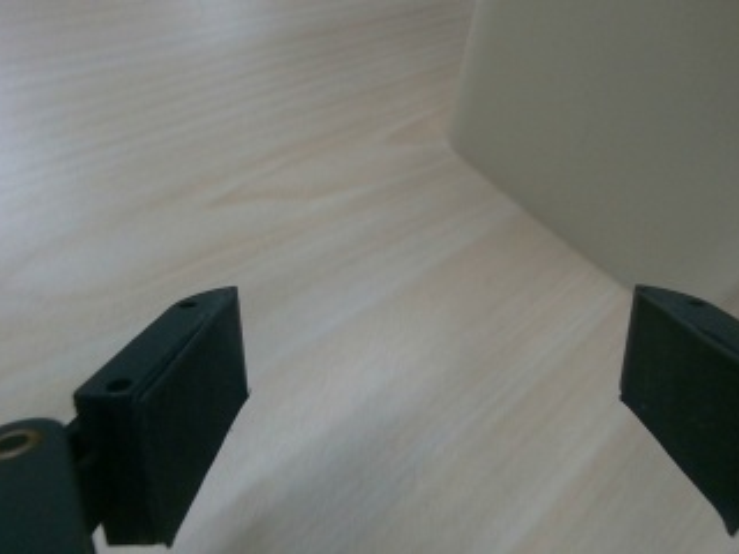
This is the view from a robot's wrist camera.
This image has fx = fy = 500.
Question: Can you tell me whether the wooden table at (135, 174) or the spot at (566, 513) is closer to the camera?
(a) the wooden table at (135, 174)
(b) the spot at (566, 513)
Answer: (b)

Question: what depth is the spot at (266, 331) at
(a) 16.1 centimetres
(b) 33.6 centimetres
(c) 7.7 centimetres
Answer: (a)

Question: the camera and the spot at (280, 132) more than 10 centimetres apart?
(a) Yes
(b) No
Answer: (a)

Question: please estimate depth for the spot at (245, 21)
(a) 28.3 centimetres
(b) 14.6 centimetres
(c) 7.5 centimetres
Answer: (a)

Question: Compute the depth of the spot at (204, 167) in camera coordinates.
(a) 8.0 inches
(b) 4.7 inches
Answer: (a)

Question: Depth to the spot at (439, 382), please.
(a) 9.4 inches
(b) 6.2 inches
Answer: (b)

